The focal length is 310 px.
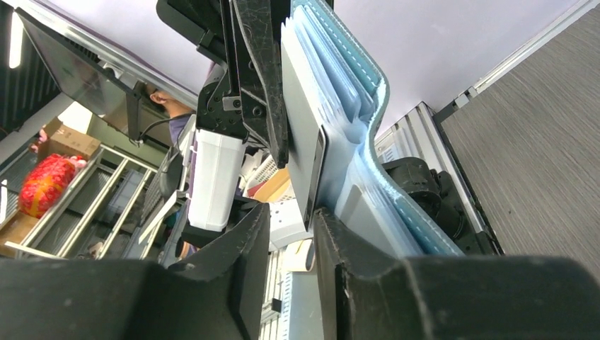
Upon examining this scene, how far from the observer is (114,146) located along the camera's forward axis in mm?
3841

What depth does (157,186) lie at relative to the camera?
2.410 feet

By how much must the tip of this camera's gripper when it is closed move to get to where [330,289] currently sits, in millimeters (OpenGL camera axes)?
(12, -14, 66)

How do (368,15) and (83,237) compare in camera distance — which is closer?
(368,15)

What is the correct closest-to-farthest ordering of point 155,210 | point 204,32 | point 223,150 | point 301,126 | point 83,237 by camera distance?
point 301,126 → point 204,32 → point 223,150 → point 155,210 → point 83,237

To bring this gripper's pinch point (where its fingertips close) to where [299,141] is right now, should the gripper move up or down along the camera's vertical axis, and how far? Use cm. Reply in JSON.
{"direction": "up", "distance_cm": 3.4}

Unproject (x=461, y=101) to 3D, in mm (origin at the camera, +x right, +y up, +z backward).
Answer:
(324, 141, -596)

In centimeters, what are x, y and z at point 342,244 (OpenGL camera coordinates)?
(1.4, -2.1, -9.2)

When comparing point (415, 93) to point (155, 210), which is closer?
point (415, 93)

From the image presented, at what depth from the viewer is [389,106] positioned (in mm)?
687

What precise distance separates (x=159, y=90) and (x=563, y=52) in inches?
28.63

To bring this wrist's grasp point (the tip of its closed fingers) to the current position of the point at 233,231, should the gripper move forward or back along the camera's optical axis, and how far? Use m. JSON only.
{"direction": "back", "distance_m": 0.044}

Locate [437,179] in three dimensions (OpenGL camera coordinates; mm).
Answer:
(237, -10, -511)

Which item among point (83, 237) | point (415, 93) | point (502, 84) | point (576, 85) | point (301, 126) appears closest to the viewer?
point (301, 126)

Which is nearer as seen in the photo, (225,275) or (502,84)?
(225,275)

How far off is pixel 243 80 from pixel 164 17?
12.5 centimetres

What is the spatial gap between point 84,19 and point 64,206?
3417 mm

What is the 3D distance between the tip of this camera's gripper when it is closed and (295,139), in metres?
0.036

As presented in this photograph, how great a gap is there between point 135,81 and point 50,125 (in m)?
3.656

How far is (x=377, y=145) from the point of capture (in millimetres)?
731

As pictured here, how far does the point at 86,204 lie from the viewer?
3427 mm

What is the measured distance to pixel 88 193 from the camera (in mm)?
3502

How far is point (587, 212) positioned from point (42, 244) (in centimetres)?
395.8

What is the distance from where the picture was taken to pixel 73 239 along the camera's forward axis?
10.273 ft

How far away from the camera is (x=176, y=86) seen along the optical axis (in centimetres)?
65.2

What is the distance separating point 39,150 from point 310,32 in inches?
167.59

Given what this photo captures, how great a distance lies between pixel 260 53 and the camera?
159mm
